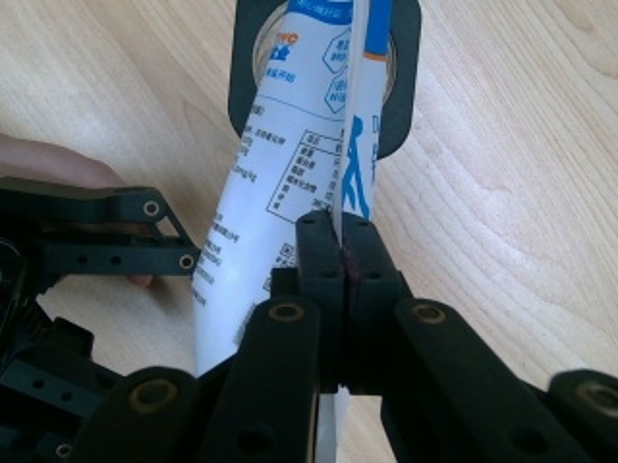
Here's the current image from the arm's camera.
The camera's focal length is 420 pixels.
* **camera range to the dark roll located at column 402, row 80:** 167 millimetres.
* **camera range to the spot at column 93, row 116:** 238 millimetres.
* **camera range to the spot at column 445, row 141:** 252 millimetres.
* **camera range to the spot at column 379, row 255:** 90 millimetres.
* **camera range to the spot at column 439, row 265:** 256 millimetres.
